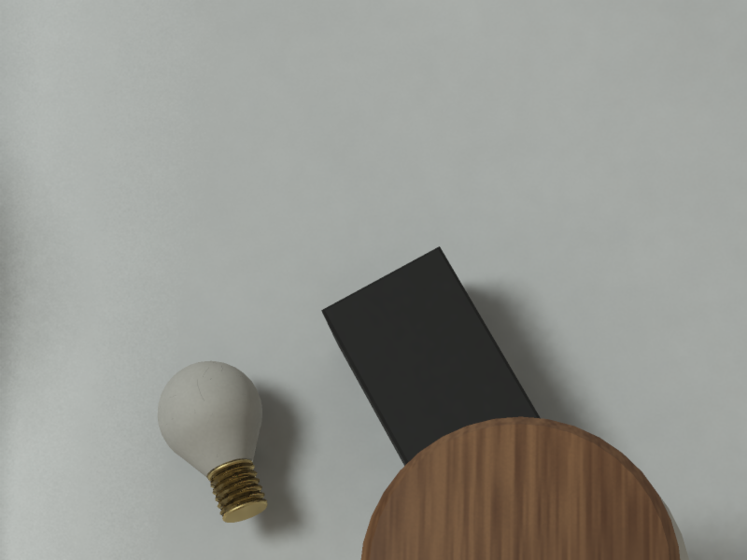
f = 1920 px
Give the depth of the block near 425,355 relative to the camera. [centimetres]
approx. 45.8 cm
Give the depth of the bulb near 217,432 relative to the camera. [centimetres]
approx. 46.4 cm
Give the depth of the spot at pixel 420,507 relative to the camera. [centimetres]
approx. 36.7 cm
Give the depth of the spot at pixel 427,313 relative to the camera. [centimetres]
approx. 46.1 cm
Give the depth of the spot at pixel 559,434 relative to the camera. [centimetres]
approx. 36.9 cm
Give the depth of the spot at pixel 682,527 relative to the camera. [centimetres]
approx. 46.5 cm
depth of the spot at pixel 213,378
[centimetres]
approx. 46.7 cm
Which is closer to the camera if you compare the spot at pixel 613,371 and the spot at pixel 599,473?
the spot at pixel 599,473
